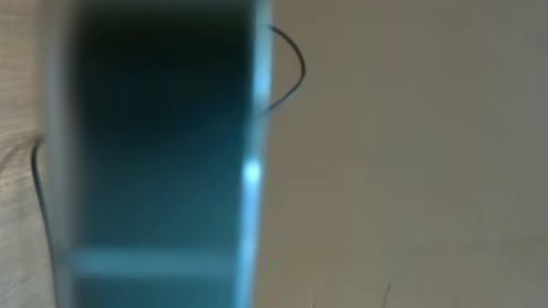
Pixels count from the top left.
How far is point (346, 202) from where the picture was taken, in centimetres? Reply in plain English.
Looking through the camera, point (346, 202) is about 98.3 centimetres away.
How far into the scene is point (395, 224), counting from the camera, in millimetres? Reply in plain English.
Relative to the camera, point (395, 224) sits at a depth of 982 millimetres.
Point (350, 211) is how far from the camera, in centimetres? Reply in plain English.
The estimated depth of point (350, 211) from the camera is 98.5 centimetres.
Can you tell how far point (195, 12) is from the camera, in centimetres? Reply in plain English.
Point (195, 12) appears at a camera distance of 4.3 centimetres.
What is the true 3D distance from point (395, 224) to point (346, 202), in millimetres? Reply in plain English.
The distance from point (395, 224) to point (346, 202) is 81 millimetres.
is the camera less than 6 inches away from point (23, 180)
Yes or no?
No
